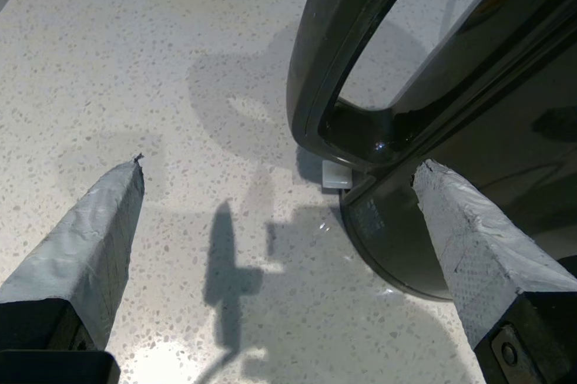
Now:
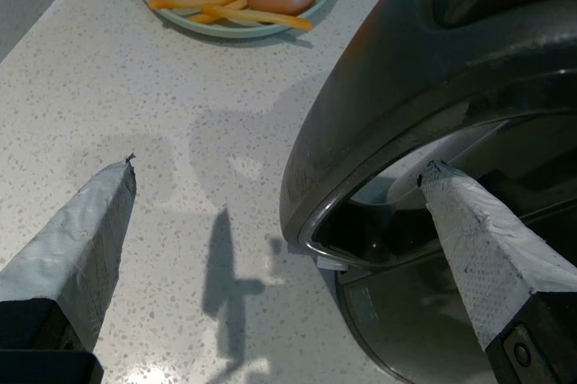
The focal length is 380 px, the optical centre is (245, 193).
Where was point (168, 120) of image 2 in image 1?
[166, 66]
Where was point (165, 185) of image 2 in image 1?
[169, 128]
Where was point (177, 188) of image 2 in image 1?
[180, 130]
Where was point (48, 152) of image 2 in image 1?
[51, 103]
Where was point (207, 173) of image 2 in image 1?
[209, 114]
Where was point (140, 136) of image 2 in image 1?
[140, 83]
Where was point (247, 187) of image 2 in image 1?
[249, 124]
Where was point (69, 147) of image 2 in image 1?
[71, 97]
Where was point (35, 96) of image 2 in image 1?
[32, 51]
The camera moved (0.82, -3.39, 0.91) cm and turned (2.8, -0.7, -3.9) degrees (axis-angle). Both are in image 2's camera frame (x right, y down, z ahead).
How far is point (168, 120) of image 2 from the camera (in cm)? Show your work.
Same point in image 1: (166, 66)
Lens distortion: small
With the camera's turn undone = (166, 66) rotated by (-2.8, 0.7, 3.9) degrees = (180, 82)
Parallax in y = 82 - 120 = -38 px
Pixels from centre = 82 - 193 = -111 px
Depth = (focal length · move down - pixels from centre · move ahead) / parallax = (380 · (-3.39) - (-111) · 0.91) / (-38) = (-1288.2 - (-101.01)) / (-38) = -1187.19 / (-38) = 31.2 cm
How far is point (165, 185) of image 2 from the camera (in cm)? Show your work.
Same point in image 1: (169, 128)
Lens distortion: small
With the camera's turn undone = (169, 128) rotated by (-2.8, 0.7, 3.9) degrees = (178, 142)
Parallax in y = 142 - 185 = -43 px
Pixels from centre = 142 - 193 = -51 px
Depth = (focal length · move down - pixels from centre · move ahead) / parallax = (380 · (-3.39) - (-51) · 0.91) / (-43) = (-1288.2 - (-46.41)) / (-43) = -1241.79 / (-43) = 28.9 cm
